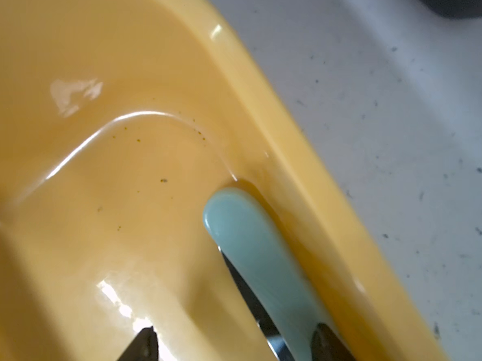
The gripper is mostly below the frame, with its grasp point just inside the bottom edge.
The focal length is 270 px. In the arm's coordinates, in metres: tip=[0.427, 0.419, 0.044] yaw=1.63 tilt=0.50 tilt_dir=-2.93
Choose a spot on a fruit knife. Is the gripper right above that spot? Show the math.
Fruit knife: at (260, 260)
Where the gripper would land: (235, 321)
Gap right in the image ≈ 0.010 m
Gap up in the image ≈ 0.026 m
Image right, in the arm's axes = (cos(yaw), sin(yaw)) = (cos(1.63), sin(1.63)) = (-0.059, 0.998)
Image up, in the arm's axes = (-sin(yaw), cos(yaw)) = (-0.998, -0.059)
Move = gap right · image right + gap up · image up = 0.010 · (-0.059, 0.998) + 0.026 · (-0.998, -0.059) = (-0.027, 0.008) m
Goal = tip + move = (0.427, 0.419) + (-0.027, 0.008) = (0.400, 0.427) m
Distance to move = √((-0.027)² + 0.008²) = 0.028 m
Lined up (within 0.02 m)? 0.028 ≥ 0.02, so no
